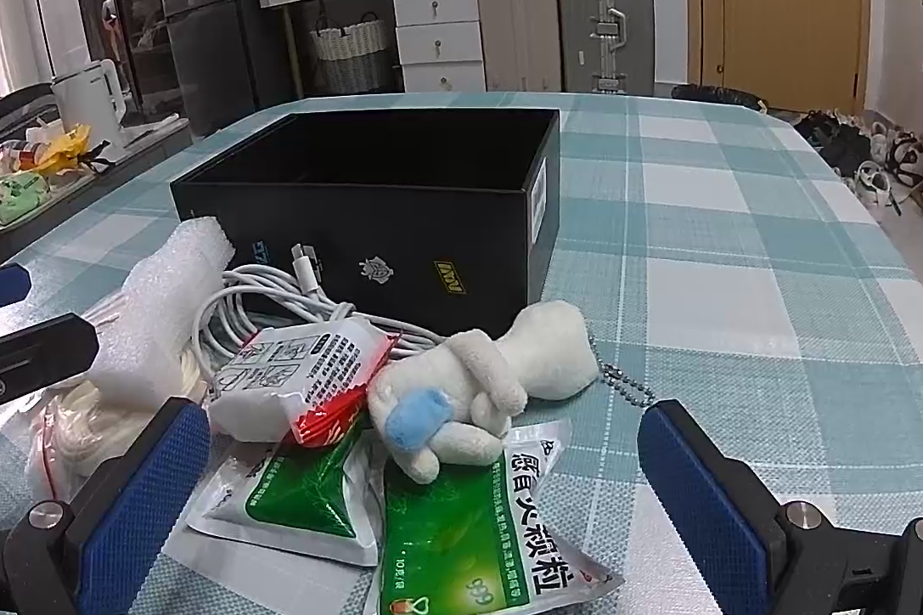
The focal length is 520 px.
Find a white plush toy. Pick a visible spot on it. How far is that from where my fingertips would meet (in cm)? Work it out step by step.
Where the fingertips would meet: pixel (430, 404), depth: about 12.9 cm
White plush toy: pixel (440, 405), depth: about 15.2 cm
Ahead = object depth - fingertip depth = 15.2 - 12.9 = 2.3 cm
Right of the fingertips: about 0.3 cm
Down from the fingertips: about 0.7 cm
Distance = sqrt(ahead^2 + right^2 + down^2) = sqrt(2.3^2 + 0.3^2 + 0.7^2) = 2.4 cm
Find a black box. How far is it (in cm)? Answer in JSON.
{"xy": [430, 213], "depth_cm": 19.8}
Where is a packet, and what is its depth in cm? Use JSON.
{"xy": [473, 555], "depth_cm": 12.5}
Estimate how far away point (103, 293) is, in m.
0.298
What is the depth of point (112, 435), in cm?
16.5
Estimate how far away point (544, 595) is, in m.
0.111
